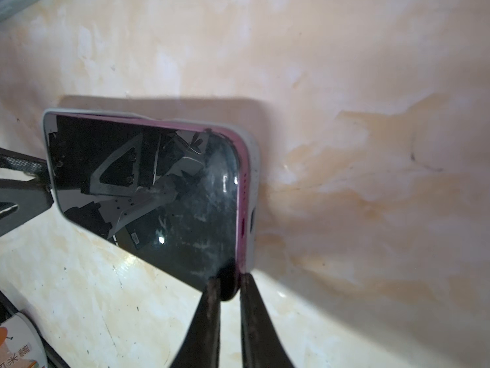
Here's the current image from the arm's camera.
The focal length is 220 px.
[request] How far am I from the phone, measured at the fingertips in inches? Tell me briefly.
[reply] Approximately 2.1 inches.
